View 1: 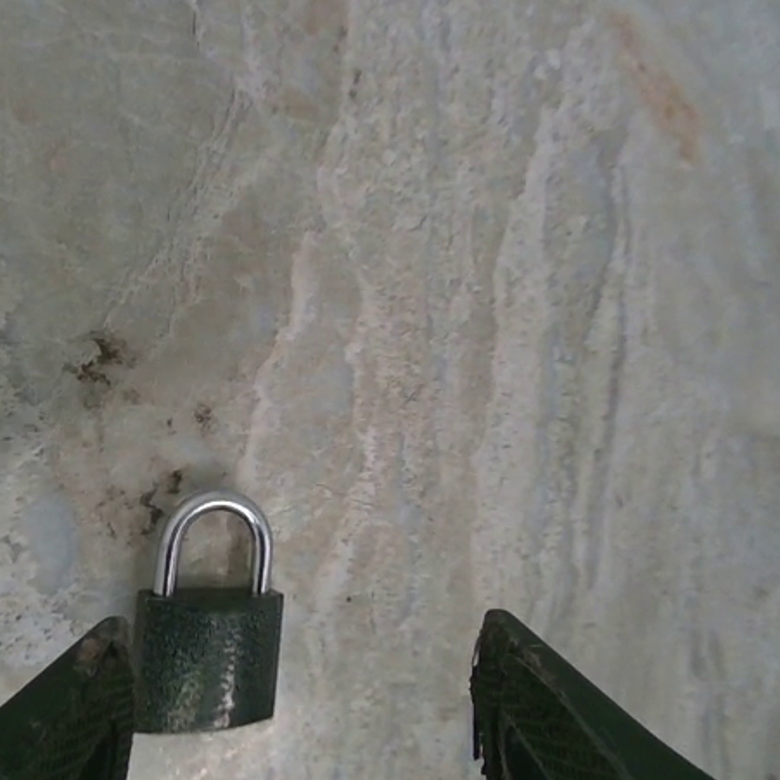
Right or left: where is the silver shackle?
Left.

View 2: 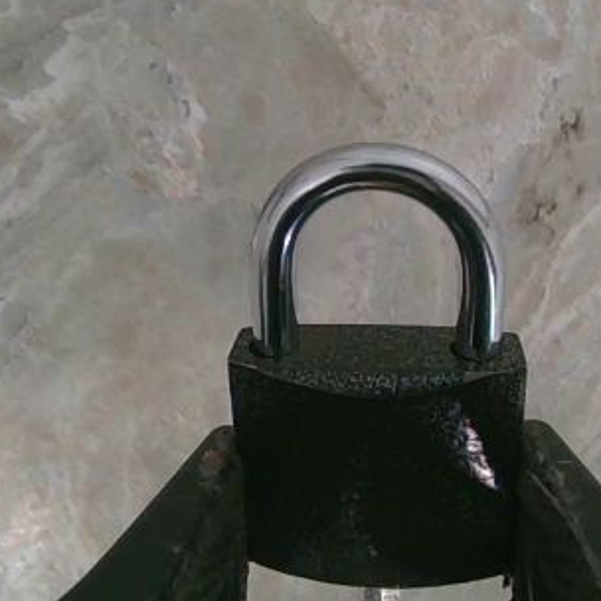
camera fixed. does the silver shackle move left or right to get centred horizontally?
Left.

